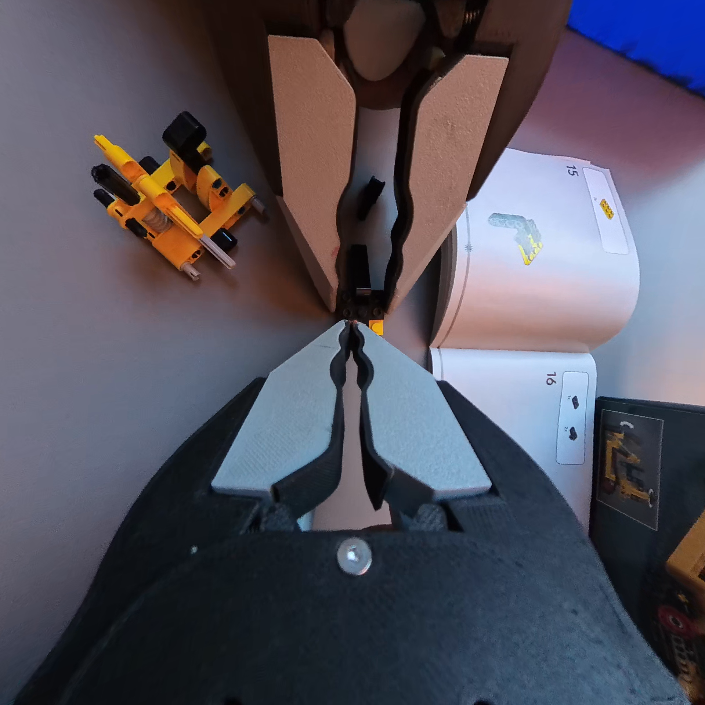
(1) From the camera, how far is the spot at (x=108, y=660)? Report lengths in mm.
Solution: 39mm.
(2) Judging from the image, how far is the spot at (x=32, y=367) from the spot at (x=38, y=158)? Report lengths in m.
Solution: 0.102m.
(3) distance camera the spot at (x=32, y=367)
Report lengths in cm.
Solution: 14.2cm.
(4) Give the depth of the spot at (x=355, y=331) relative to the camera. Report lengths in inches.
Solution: 4.9in.
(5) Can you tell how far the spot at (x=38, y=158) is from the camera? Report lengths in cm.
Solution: 14.4cm.
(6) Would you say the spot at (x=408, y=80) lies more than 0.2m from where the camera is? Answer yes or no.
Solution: No.
